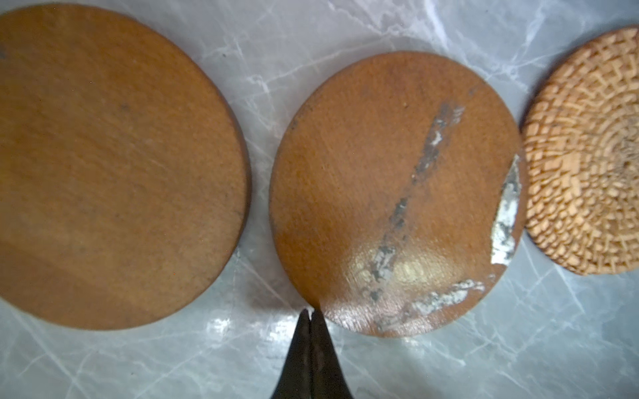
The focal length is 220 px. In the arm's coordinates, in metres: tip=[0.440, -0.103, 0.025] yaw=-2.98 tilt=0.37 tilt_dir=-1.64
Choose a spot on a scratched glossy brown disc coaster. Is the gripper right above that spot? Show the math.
Scratched glossy brown disc coaster: pixel (400, 180)
Going straight down, the gripper lands at: (307, 308)
Gap right in the image ≈ 0.036 m
Gap up in the image ≈ 0.057 m
Image right, in the arm's axes = (cos(yaw), sin(yaw)) = (cos(-2.98), sin(-2.98)) = (-0.987, -0.161)
Image up, in the arm's axes = (-sin(yaw), cos(yaw)) = (0.161, -0.987)
Move = gap right · image right + gap up · image up = 0.036 · (-0.987, -0.161) + 0.057 · (0.161, -0.987) = (-0.026, -0.062) m
Goal = tip + move = (0.440, -0.103) + (-0.026, -0.062) = (0.414, -0.165) m
Length of the move = √((-0.026)² + (-0.062)²) = 0.067 m
Lined up (within 0.02 m)? 0.067 ≥ 0.02, so no
